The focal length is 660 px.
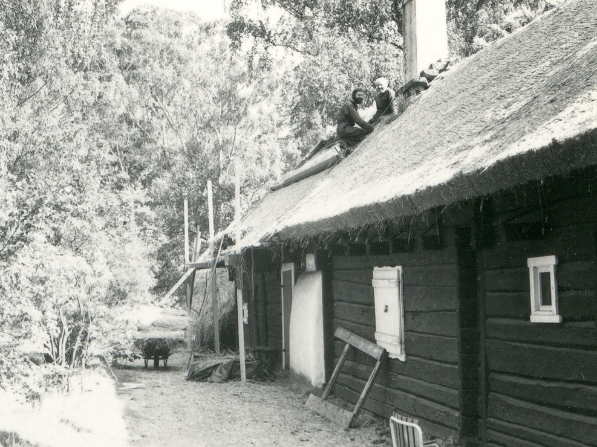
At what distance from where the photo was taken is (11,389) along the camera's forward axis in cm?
671

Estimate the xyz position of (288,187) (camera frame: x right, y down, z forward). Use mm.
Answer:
(-220, -772, 14250)

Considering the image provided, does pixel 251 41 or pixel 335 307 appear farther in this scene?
pixel 251 41

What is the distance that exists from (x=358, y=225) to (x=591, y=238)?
256cm

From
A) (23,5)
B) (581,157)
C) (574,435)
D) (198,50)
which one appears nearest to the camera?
(581,157)

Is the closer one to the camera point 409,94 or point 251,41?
point 409,94

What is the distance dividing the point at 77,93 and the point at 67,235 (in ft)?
40.6

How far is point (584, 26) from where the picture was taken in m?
6.92

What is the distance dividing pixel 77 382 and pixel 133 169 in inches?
919

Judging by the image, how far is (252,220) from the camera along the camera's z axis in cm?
1431

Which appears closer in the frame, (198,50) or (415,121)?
(415,121)

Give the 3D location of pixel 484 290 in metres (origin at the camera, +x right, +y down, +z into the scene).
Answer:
(1.69, 0.61, 6.01)

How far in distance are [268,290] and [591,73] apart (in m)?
9.53

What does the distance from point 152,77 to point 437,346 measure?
88.3 ft

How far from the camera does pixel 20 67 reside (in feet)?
58.9

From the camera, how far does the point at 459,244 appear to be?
6.12 metres

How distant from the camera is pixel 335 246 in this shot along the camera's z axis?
9.34m

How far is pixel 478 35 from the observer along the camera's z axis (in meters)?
20.1

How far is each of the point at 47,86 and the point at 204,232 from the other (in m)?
12.6

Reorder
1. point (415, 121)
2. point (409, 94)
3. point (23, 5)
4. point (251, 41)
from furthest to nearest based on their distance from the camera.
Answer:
point (251, 41)
point (23, 5)
point (409, 94)
point (415, 121)

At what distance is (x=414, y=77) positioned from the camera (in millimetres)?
11913

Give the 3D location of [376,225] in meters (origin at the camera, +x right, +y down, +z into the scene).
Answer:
(0.76, 0.01, 6.46)

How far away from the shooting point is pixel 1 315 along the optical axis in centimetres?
685
